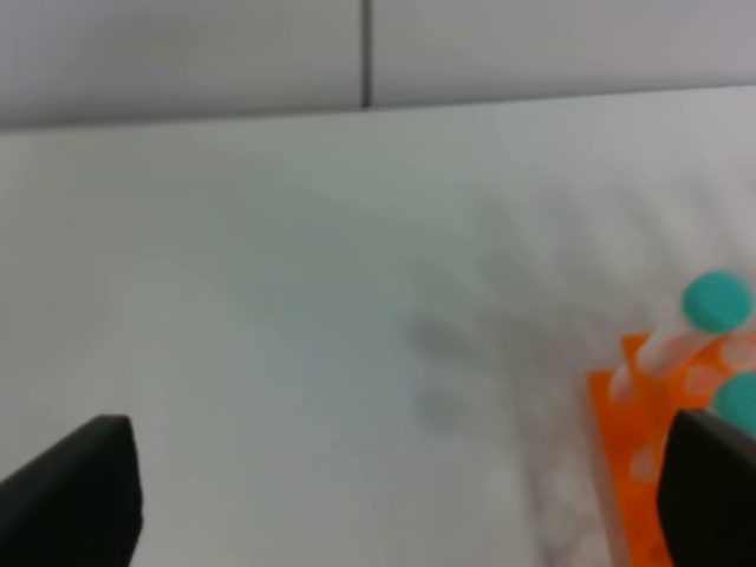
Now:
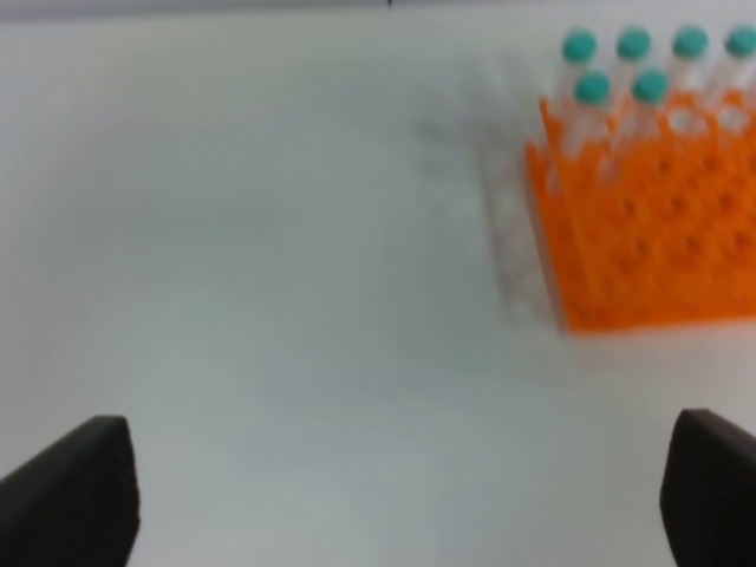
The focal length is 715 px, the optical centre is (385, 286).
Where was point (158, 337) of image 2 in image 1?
out of view
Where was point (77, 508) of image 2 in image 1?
on the gripper
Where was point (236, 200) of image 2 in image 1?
hidden
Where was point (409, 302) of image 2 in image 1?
out of view
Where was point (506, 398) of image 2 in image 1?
out of view
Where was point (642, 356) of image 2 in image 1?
out of view
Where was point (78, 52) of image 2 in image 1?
out of view
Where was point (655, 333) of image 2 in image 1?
out of view
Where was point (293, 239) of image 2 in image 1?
out of view
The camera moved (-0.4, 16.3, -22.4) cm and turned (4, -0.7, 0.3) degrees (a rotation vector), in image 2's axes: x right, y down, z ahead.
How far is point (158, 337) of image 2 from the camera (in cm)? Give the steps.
Same point in image 1: out of view, so can't triangulate
Depth ≈ 43.7 cm
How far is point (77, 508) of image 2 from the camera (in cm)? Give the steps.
Same point in image 1: it moves with the camera, so can't triangulate
Depth ≈ 9.5 cm
